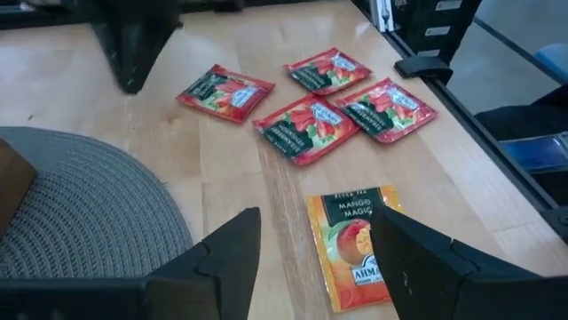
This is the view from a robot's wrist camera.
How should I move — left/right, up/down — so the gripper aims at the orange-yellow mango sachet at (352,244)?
Right: 3.1cm, down: 5.4cm

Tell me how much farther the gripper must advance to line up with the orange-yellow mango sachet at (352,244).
5.5cm

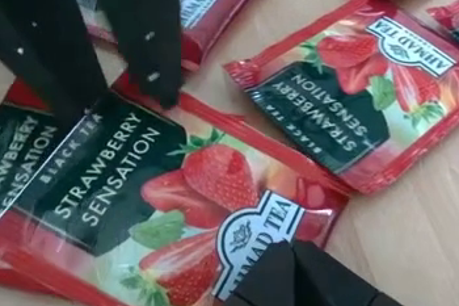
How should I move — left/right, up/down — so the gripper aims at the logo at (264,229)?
Left: 0.6cm, up: 0.3cm

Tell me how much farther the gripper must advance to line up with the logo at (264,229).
0.7cm

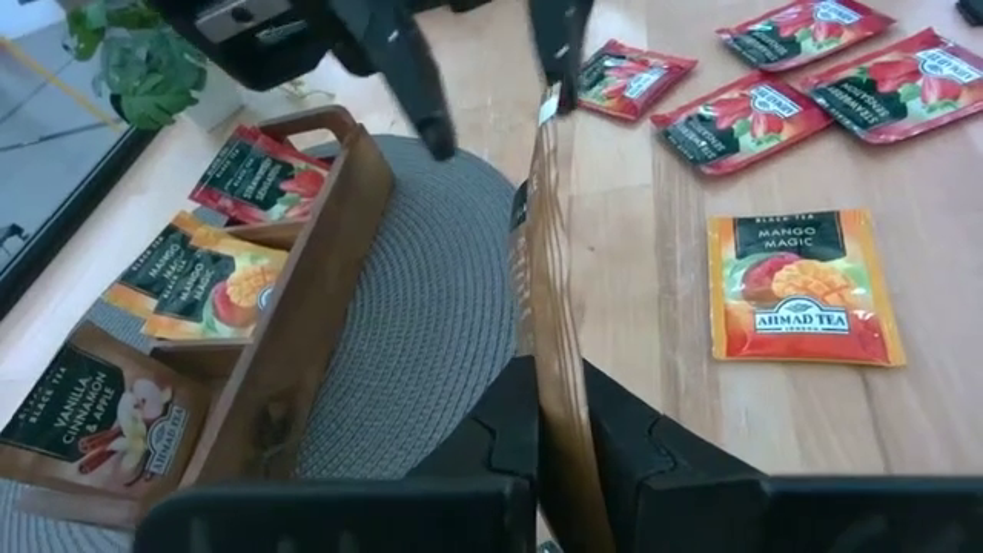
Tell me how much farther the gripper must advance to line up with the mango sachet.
9.4cm

